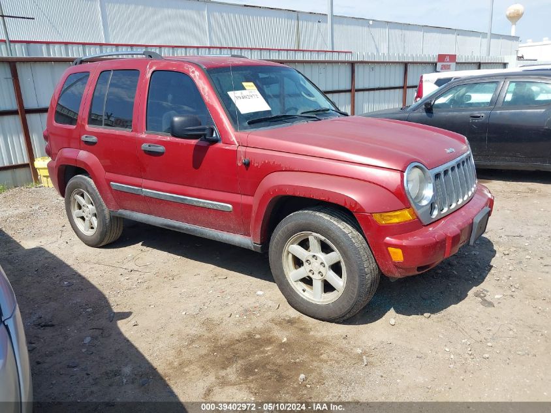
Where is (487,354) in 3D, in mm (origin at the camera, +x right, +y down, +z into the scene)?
(1393, 974, 3071)

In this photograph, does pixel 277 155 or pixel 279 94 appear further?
pixel 279 94

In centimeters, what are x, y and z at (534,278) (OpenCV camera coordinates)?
(226, 63, 408)

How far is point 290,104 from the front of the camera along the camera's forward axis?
4.23 metres

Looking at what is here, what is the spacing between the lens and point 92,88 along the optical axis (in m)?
4.84

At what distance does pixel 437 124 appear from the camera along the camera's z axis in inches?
302

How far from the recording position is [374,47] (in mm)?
40213

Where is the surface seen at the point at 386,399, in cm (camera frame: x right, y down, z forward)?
(65, 112, 271)

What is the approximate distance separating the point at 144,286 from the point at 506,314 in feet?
10.1

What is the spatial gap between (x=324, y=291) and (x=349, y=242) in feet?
2.03

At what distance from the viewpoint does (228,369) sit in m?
3.05

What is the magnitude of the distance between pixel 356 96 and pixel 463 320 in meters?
12.1

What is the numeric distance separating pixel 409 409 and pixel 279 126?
230 cm

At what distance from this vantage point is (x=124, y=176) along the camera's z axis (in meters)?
4.61

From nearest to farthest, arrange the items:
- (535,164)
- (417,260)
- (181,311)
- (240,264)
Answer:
(417,260), (181,311), (240,264), (535,164)

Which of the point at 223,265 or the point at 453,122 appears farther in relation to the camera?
the point at 453,122

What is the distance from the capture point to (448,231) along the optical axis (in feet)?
10.6

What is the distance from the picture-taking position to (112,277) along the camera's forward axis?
455cm

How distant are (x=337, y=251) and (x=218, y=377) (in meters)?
1.16

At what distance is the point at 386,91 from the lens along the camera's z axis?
51.8 ft

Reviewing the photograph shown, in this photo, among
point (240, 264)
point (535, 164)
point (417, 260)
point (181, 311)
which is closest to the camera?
point (417, 260)

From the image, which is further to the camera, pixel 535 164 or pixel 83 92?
pixel 535 164

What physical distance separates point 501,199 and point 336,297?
4.15 m
